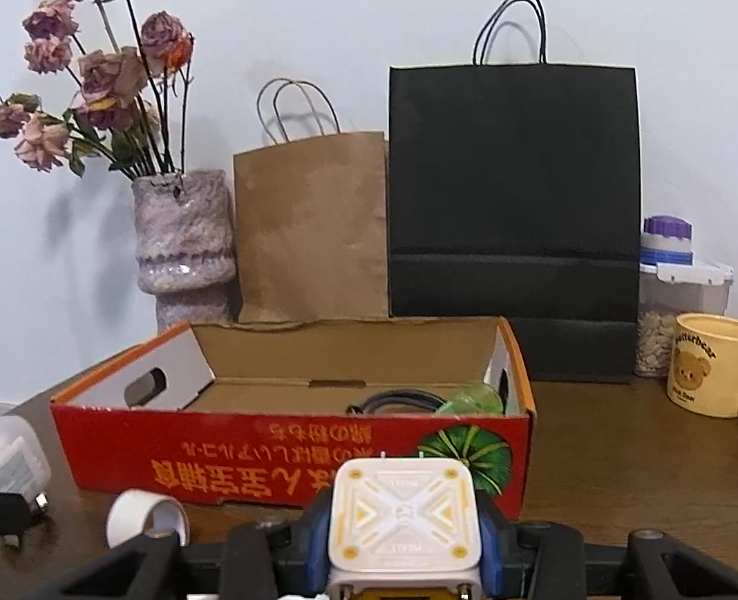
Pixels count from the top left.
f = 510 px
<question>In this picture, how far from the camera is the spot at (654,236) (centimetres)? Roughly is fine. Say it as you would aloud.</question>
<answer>forty-six centimetres</answer>
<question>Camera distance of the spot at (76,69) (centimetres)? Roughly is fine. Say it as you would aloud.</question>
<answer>seventy-two centimetres</answer>
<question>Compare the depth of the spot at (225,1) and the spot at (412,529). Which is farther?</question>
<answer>the spot at (225,1)</answer>
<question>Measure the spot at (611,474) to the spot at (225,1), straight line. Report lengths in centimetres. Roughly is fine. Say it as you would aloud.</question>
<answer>seventy-five centimetres</answer>
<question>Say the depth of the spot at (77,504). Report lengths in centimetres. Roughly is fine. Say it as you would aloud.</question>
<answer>thirty-one centimetres</answer>
